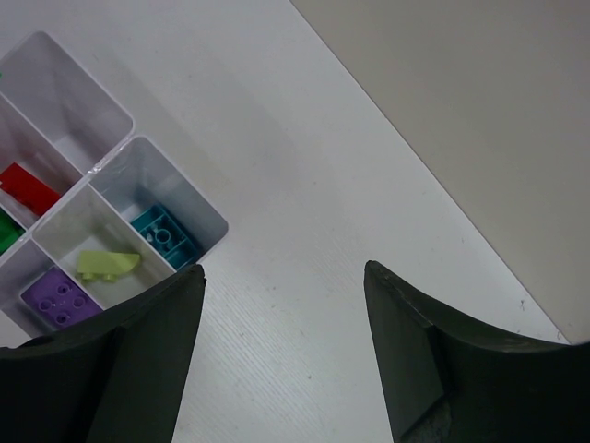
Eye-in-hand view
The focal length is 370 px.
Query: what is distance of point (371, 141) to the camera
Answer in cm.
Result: Estimated at 49.6 centimetres.
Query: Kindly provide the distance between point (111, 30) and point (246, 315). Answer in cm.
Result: They're about 34.9 centimetres apart.
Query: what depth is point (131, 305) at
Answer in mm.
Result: Point (131, 305) sits about 100 millimetres away.
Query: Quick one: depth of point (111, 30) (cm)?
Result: Roughly 40.4 centimetres.
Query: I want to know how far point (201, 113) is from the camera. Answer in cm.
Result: Approximately 41.8 centimetres.
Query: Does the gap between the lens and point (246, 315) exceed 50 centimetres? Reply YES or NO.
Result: NO
